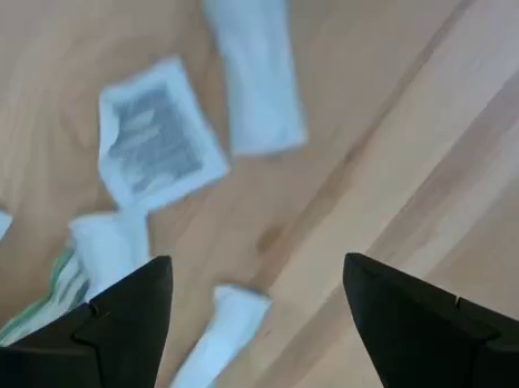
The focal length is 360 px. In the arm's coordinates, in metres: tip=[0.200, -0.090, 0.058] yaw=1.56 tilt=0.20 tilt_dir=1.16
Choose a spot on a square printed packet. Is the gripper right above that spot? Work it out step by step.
Square printed packet: pixel (155, 133)
Spot straight below the gripper: (220, 190)
Error right in the picture ≈ -0.027 m
Error up in the picture ≈ 0.028 m
Picture right, in the arm's axes = (cos(yaw), sin(yaw)) = (cos(1.56), sin(1.56)) = (0.011, 1.000)
Picture up, in the arm's axes = (-sin(yaw), cos(yaw)) = (-1.000, 0.011)
Move = error right * picture right + error up * picture up = -0.027 * (0.011, 1.000) + 0.028 * (-1.000, 0.011) = (-0.028, -0.027) m
Goal = tip + move = (0.200, -0.090) + (-0.028, -0.027) = (0.172, -0.117) m
Distance to move = sqrt((-0.028)^2 + (-0.027)^2) = 0.039 m
Lined up (within 0.02 m)? 0.039 >= 0.02, so no
